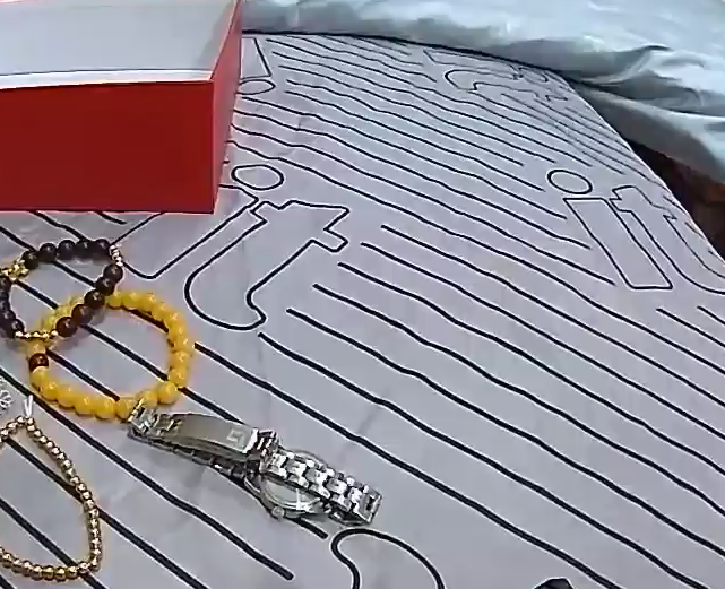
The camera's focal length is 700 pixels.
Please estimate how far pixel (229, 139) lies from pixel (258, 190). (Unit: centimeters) About 5.0 cm.
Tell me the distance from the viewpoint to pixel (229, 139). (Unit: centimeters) About 36.8 cm.
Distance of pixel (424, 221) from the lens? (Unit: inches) About 13.2 in.
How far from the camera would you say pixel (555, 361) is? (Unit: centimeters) About 27.4 cm.
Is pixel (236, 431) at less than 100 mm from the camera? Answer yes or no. No.
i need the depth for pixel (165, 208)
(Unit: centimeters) About 31.2 cm.
